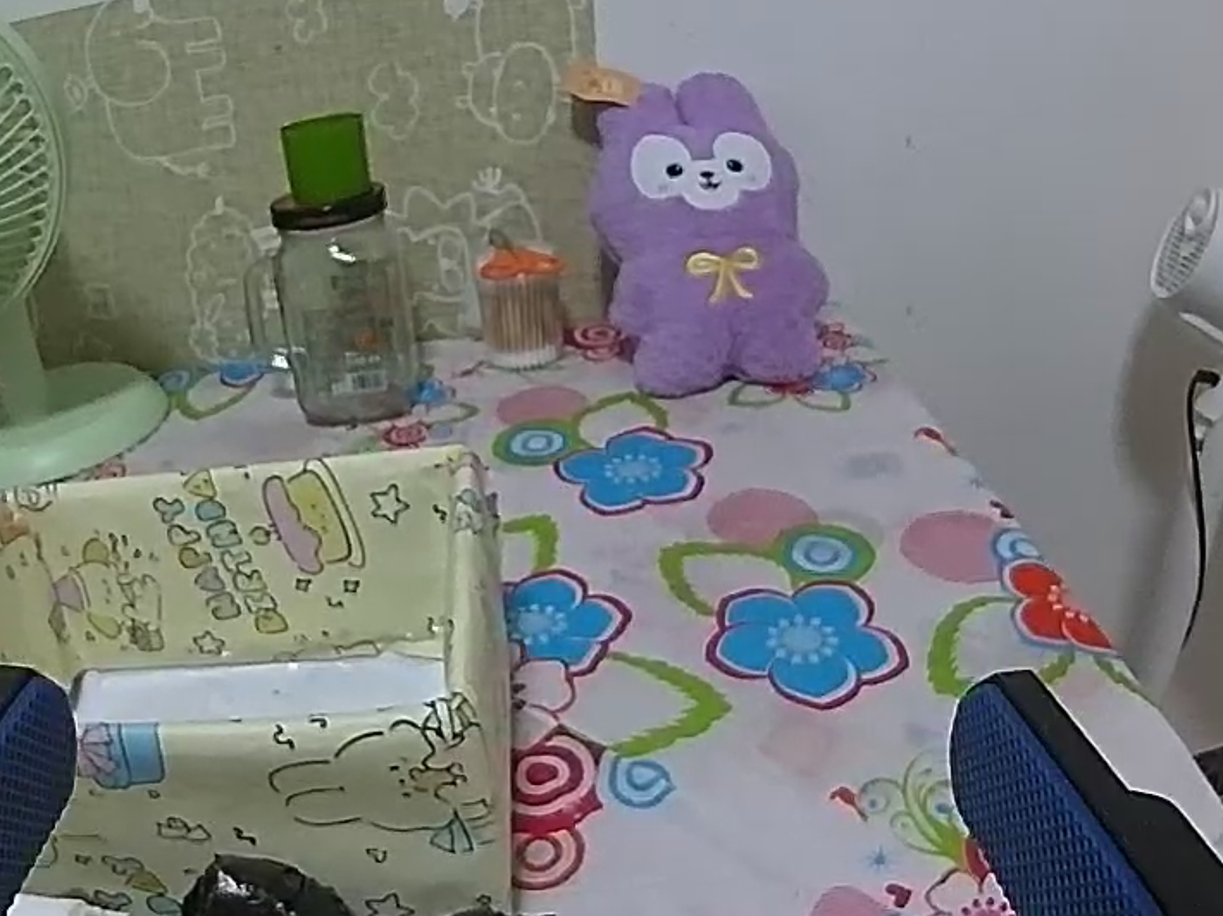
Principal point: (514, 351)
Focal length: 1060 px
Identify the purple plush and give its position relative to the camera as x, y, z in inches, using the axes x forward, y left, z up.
(25.7, -4.6, 4.7)
